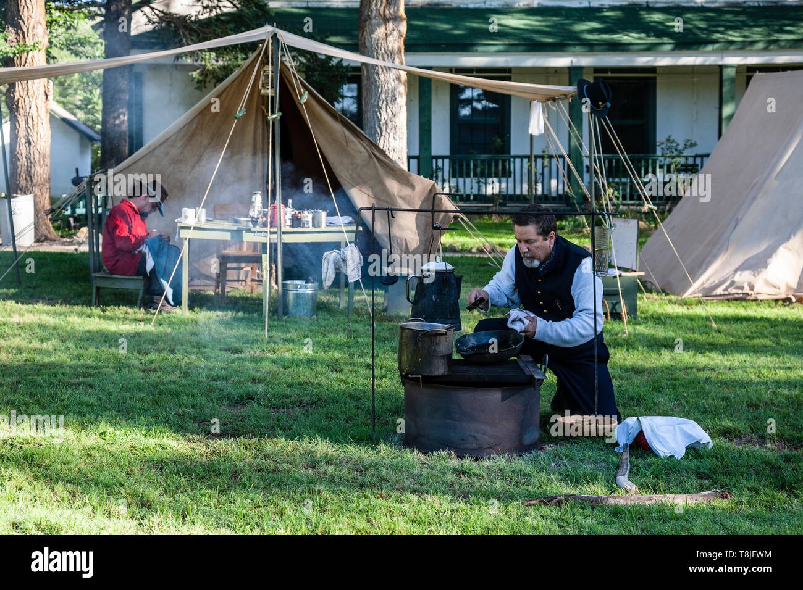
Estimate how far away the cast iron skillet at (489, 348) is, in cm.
453.5
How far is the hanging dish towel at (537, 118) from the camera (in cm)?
955.5
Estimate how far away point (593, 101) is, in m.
7.26
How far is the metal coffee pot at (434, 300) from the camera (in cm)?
451.6
